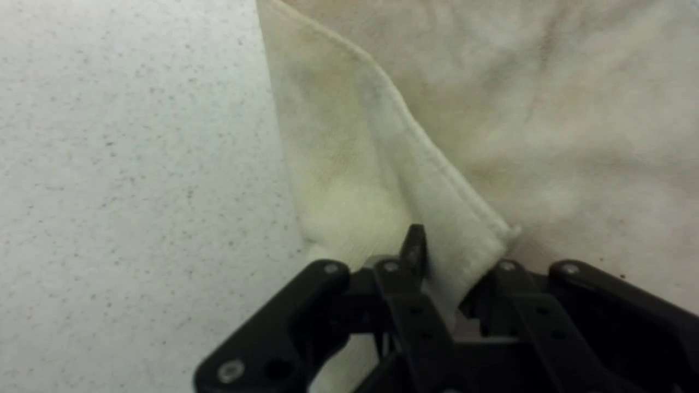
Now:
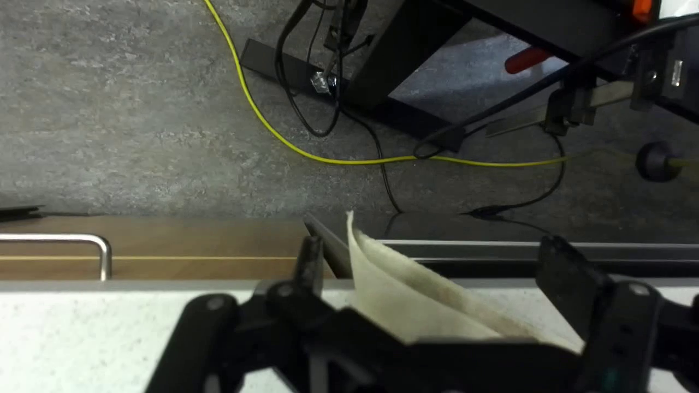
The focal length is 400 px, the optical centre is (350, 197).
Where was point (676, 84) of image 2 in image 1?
out of view
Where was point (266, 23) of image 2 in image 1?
out of view
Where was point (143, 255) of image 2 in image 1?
out of view
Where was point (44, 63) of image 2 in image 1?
out of view
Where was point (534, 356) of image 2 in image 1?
on the gripper
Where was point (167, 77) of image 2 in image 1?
out of view
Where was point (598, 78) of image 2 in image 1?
out of view
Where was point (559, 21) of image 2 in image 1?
out of view
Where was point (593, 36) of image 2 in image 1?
out of view
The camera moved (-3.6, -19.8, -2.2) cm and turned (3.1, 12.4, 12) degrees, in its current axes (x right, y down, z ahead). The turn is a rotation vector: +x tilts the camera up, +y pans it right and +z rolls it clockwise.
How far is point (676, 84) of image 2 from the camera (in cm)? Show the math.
Match in image 1: out of view, so can't triangulate
Depth by eye ≈ 27.2 cm
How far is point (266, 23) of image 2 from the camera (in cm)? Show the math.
Match in image 1: out of view, so can't triangulate
Depth by eye ≈ 105.4 cm
